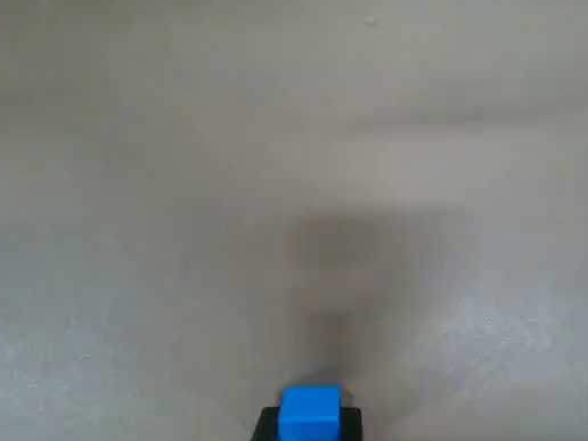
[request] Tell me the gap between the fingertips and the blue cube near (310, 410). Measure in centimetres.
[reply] Something like 2.1cm.
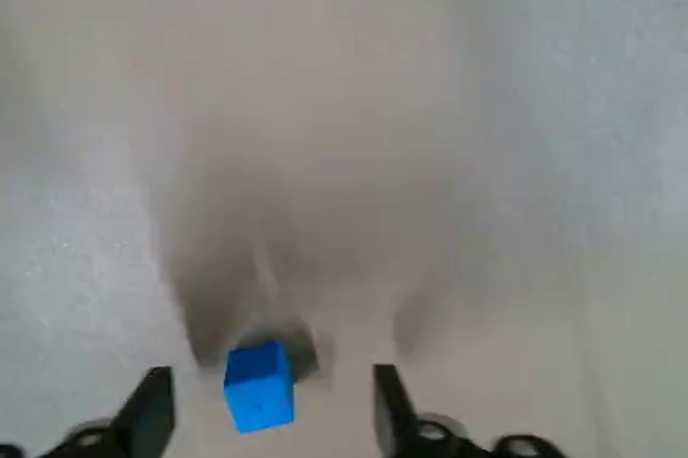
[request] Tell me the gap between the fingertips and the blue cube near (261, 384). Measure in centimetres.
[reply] Something like 1.1cm.
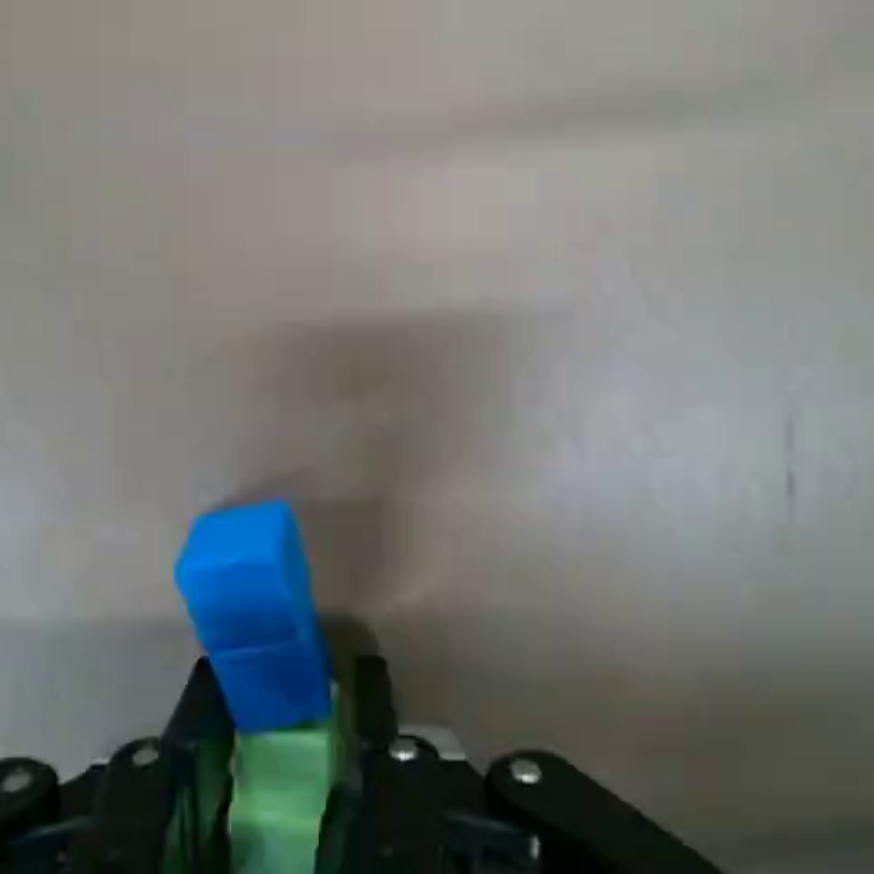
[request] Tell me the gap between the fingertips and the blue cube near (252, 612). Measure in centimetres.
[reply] Something like 4.4cm.
